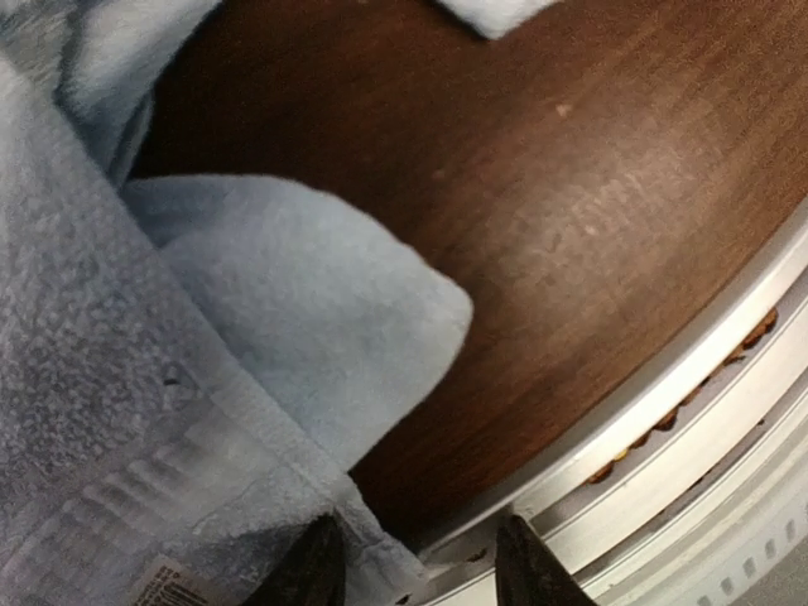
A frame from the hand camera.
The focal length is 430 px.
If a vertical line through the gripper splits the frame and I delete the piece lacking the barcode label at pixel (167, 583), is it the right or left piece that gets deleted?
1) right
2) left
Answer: 1)
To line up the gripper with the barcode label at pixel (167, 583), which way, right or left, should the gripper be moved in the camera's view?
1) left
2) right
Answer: 1)
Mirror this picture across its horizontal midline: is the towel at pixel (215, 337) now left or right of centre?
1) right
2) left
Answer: 2)
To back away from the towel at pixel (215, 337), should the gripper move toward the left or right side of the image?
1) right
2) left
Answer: 1)
